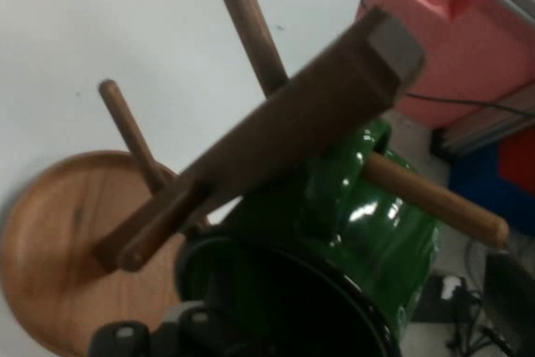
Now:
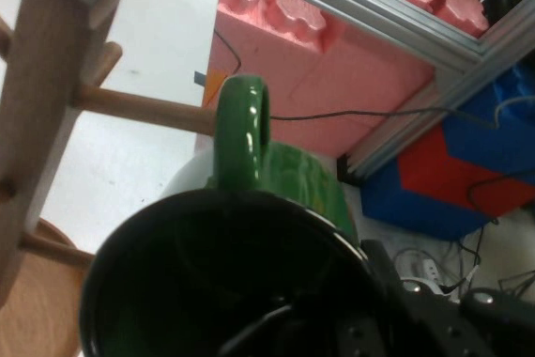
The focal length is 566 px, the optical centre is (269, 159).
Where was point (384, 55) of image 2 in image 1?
[517, 35]
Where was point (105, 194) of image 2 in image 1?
hidden
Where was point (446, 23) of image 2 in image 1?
out of view
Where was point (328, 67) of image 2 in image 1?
[451, 35]
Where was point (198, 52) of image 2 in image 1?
[343, 16]
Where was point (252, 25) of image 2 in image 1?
out of view
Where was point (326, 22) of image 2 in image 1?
out of view
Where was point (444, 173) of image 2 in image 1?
out of view
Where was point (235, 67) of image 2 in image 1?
hidden
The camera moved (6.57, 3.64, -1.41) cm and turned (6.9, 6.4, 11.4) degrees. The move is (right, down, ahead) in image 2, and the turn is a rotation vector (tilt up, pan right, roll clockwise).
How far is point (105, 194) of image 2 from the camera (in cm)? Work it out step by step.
In image 1: hidden, so can't triangulate
Estimated depth ~ 49.4 cm
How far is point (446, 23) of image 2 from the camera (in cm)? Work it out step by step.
In image 1: out of view, so can't triangulate
Estimated depth ~ 110.1 cm
